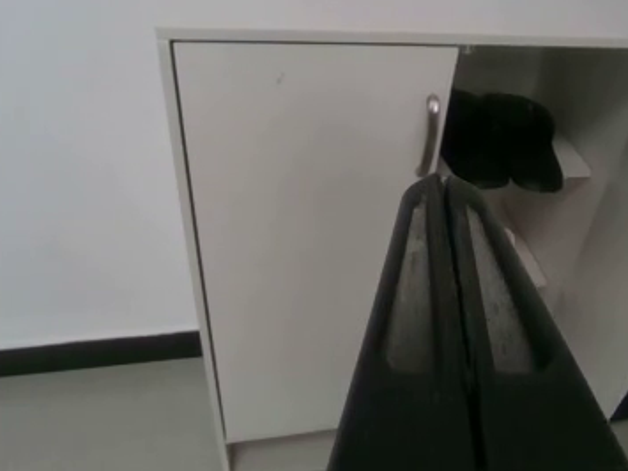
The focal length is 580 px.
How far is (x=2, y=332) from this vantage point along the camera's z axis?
1025 mm

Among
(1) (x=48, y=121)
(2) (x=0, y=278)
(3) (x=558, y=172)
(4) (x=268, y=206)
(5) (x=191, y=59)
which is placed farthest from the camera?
(2) (x=0, y=278)

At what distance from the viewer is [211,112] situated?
480 mm

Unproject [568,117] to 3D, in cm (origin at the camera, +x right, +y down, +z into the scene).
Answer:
(33.8, -15.7, 72.7)

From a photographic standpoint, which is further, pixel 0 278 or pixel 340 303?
pixel 0 278

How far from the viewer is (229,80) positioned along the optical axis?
464 mm

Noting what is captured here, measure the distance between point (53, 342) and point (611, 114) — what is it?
941 mm

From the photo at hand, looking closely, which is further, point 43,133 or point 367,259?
point 43,133

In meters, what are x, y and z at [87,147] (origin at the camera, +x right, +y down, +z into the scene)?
(-0.295, -0.117, 0.814)

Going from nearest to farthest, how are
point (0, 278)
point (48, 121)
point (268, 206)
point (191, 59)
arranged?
point (191, 59)
point (268, 206)
point (48, 121)
point (0, 278)

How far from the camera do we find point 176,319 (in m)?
1.05

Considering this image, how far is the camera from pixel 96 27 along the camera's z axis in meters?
0.71

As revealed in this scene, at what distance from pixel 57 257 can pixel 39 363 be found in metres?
0.25

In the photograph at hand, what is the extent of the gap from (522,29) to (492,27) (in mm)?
27

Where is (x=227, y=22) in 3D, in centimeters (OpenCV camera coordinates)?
(-6.3, -16.1, 44.5)

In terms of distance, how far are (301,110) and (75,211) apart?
51.2cm

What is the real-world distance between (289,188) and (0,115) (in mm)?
441

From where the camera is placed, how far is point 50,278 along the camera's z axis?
960 millimetres

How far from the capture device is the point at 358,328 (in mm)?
707

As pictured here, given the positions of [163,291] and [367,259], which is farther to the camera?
[163,291]

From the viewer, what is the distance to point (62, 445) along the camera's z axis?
1.00 metres

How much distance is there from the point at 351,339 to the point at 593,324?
0.32 meters

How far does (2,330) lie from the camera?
3.352 feet
